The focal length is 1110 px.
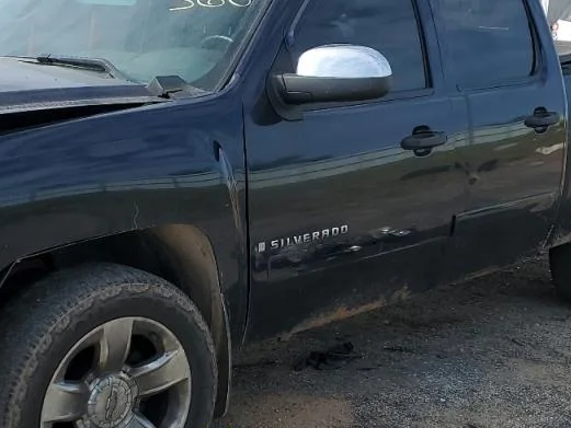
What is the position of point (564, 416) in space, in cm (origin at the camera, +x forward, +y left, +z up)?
(489, -120, -88)

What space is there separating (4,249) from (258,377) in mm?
2144

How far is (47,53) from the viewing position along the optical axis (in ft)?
14.2

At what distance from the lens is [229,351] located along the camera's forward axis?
3.92 m

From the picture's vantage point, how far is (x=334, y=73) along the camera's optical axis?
383cm

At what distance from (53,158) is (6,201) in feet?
0.72

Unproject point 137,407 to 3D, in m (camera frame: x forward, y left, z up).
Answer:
(3.64, 0.49, -0.64)

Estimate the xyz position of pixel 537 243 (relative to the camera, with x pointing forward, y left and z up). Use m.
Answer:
(5.62, -1.25, -0.15)

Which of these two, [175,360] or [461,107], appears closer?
[175,360]

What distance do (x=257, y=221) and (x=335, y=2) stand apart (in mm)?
1030

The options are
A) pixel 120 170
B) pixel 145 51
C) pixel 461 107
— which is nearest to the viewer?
pixel 120 170

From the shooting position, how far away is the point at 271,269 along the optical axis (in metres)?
4.03

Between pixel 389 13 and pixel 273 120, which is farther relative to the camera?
pixel 389 13

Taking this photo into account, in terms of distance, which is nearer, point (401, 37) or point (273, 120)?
point (273, 120)

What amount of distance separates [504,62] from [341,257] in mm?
1541

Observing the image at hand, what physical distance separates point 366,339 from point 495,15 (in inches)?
67.8

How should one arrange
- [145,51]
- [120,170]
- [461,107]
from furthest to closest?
[461,107] → [145,51] → [120,170]

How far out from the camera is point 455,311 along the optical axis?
6.32m

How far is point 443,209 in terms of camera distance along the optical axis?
4788 millimetres

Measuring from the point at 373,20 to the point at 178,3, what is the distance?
0.83 metres

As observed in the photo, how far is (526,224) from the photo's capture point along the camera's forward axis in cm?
543

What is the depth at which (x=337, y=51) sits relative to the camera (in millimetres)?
3874

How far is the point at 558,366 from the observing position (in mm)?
5540
